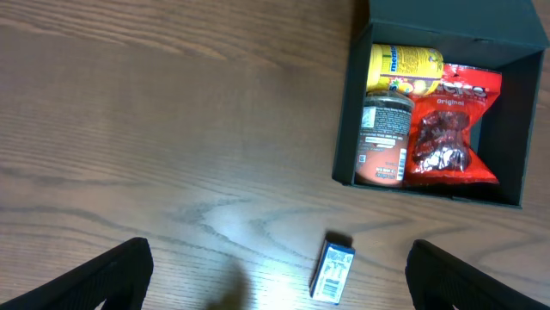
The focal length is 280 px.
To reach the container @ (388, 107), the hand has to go right.
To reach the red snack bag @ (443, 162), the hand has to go right.
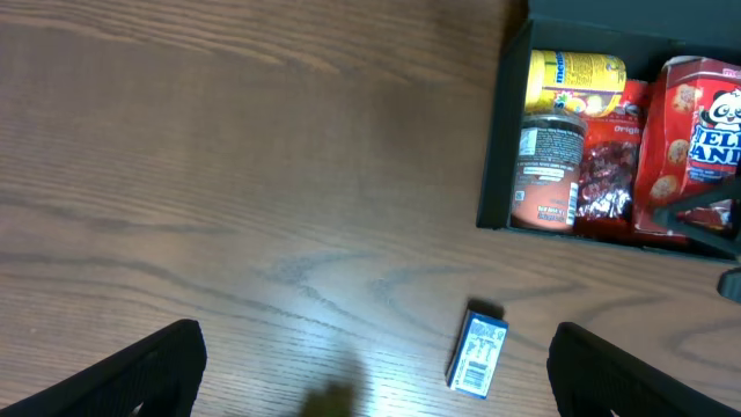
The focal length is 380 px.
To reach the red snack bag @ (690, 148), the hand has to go right.
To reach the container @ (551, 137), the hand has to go right.
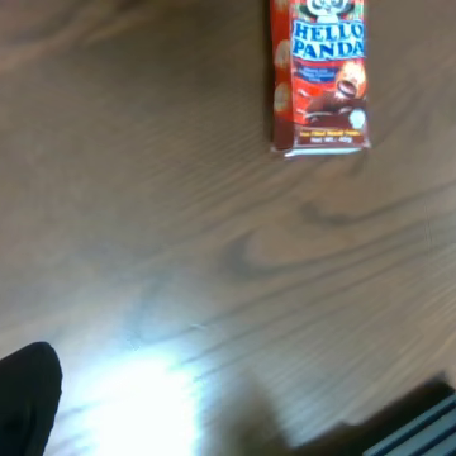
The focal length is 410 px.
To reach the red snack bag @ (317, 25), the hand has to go right.
